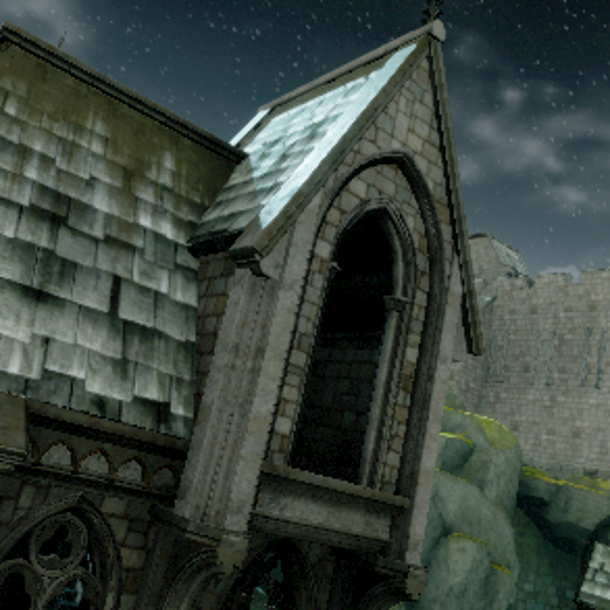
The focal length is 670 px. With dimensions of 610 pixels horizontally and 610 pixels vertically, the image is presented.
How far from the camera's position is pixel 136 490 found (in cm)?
961

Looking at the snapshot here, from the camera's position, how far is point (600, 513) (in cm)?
3367

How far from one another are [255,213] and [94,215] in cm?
266

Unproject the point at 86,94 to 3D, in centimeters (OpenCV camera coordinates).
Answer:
(-408, -393, 1179)

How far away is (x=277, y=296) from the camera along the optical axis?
1000 centimetres

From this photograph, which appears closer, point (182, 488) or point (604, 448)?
point (182, 488)

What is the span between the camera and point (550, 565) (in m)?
35.2

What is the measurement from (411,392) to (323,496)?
2622mm

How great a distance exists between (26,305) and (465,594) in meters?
25.6

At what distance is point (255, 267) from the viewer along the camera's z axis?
10.0 meters

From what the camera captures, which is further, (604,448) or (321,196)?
(604,448)

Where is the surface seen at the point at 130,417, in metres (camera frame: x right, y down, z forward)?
(-2.54, 1.57, 9.52)

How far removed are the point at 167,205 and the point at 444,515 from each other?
23.6 m

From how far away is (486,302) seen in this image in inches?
1844

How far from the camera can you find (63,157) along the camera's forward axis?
10754 mm

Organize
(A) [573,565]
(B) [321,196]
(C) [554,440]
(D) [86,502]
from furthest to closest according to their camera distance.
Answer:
(C) [554,440]
(A) [573,565]
(B) [321,196]
(D) [86,502]

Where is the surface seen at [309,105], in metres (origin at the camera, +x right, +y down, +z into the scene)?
(0.05, -4.39, 14.22)

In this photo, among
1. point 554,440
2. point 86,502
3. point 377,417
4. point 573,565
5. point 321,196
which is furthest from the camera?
point 554,440

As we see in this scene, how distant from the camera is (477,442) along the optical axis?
33.4 m

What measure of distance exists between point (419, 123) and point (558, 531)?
27673 mm

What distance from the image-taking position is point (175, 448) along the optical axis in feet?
31.9

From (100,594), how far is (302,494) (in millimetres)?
3207
